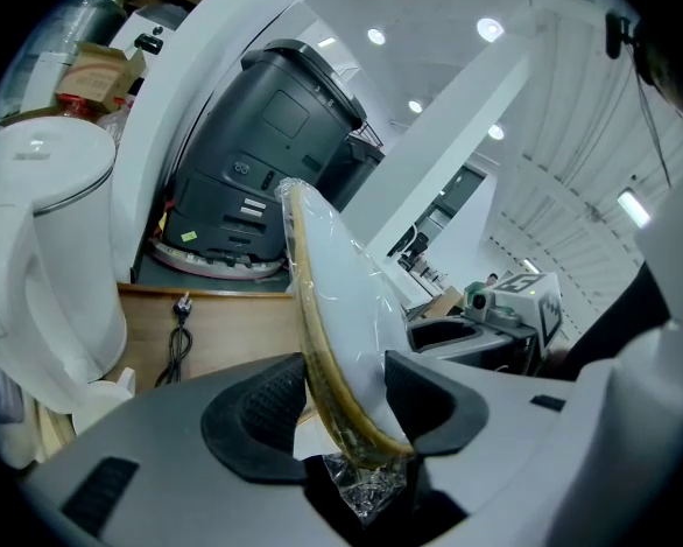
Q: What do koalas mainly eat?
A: Eucalyptus leaves
Q: Let me know whether the point at 391,238 is farther from the camera than 200 cm.
A: Nope.
Q: Depth estimate for the point at 508,304, please. Report lengths in centimeters. No need to be exact. Digits only.
A: 14
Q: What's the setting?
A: It is a large indoor room with white walls and ceiling lights.
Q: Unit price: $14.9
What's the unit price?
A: $14.9
Q: checking depth order, the point at 446,244 or the dark grey machine @ 266,141 nearer the camera?
A: dark grey machine @ 266,141
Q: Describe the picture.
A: A gripper with black fingers holds a flat white item with a tan edge in clear plastic, with a white kettle, a black cable and a big dark grey machine nearby.
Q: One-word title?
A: Gripping
